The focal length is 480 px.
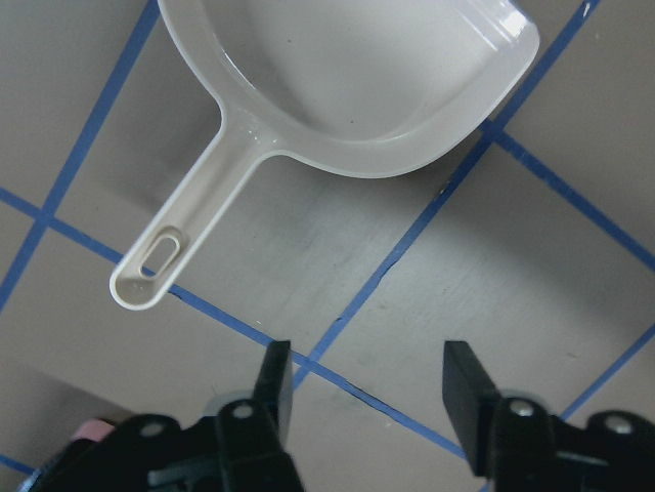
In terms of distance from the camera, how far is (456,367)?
13.3 centimetres

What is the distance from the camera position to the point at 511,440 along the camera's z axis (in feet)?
0.295

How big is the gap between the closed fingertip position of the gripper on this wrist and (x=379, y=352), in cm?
26.4

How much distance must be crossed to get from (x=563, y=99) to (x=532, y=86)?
0.026 metres

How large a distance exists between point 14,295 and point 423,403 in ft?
1.162

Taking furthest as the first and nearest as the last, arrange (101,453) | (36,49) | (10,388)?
(10,388) → (36,49) → (101,453)

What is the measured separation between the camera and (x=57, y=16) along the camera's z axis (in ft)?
1.015

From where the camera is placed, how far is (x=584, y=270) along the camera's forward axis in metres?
0.401

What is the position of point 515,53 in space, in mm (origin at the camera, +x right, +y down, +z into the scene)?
(124, -131, 329)

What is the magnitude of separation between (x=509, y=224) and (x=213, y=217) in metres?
0.231

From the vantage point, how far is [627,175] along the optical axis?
1.225 feet

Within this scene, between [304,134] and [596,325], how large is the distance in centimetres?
30.4

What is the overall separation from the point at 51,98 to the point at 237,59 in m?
0.131

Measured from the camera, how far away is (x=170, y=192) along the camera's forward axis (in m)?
0.355

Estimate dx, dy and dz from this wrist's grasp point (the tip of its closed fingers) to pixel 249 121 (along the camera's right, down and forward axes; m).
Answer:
(-0.066, -0.117, 0.144)

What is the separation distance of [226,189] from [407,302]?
185 millimetres

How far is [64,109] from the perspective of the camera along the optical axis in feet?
1.083

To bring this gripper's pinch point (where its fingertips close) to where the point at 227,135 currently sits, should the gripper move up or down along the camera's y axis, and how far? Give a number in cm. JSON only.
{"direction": "up", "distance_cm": 10.6}

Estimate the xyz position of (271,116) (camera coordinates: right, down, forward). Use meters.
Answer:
(-0.043, -0.086, 0.322)

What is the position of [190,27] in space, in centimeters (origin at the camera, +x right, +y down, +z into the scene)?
(-9.6, -14.4, 31.6)

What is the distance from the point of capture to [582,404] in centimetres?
45.1

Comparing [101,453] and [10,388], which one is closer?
[101,453]

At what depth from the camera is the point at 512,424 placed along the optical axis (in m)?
0.099

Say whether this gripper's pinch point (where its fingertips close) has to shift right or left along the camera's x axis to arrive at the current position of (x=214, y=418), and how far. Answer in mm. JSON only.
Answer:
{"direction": "left", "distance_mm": 38}

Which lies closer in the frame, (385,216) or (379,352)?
(385,216)

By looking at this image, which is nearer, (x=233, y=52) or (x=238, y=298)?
(x=233, y=52)

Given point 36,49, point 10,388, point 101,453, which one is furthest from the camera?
point 10,388
